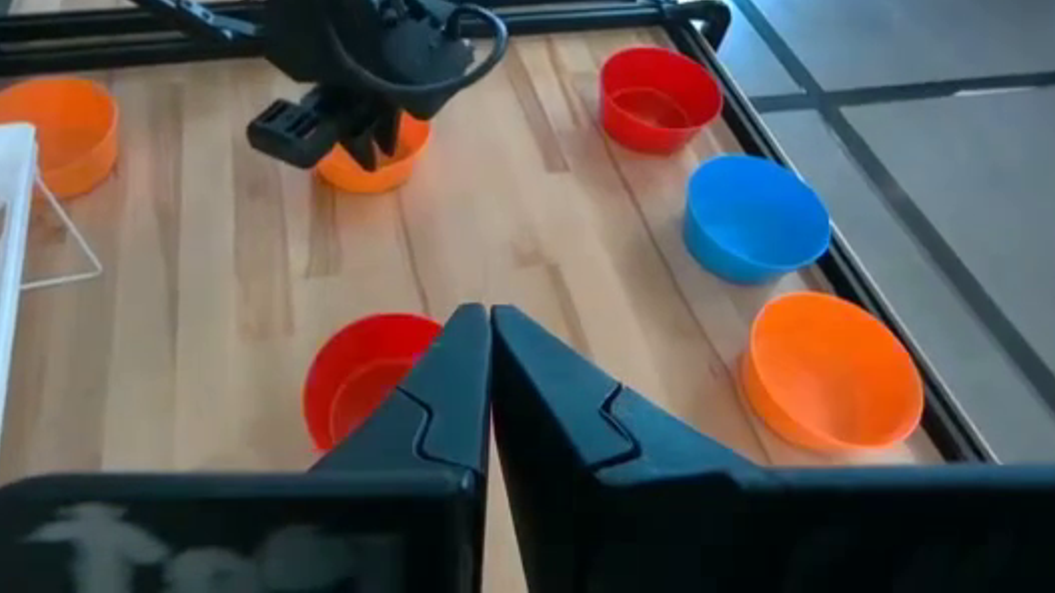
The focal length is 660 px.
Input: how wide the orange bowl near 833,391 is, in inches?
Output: Approx. 4.8 in
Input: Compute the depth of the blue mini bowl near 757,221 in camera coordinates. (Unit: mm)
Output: Approx. 577 mm
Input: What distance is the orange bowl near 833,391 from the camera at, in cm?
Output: Approx. 49.0 cm
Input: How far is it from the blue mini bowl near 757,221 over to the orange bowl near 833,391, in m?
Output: Approx. 0.157 m
